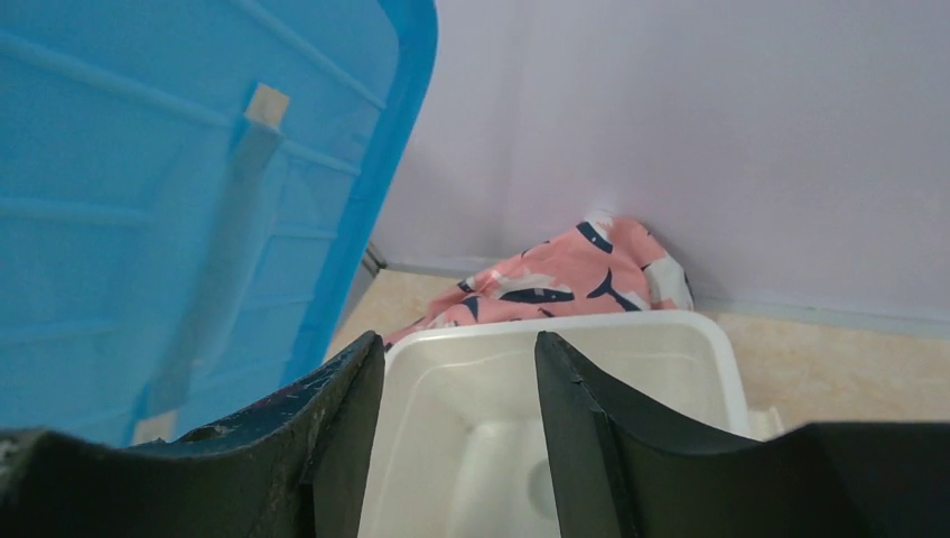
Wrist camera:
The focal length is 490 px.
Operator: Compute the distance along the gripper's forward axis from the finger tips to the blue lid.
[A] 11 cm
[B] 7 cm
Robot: [B] 7 cm
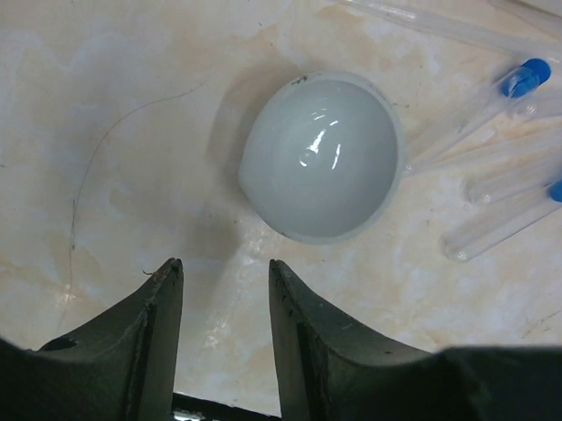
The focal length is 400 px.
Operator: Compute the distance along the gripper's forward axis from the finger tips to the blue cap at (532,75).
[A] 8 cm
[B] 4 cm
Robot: [A] 8 cm
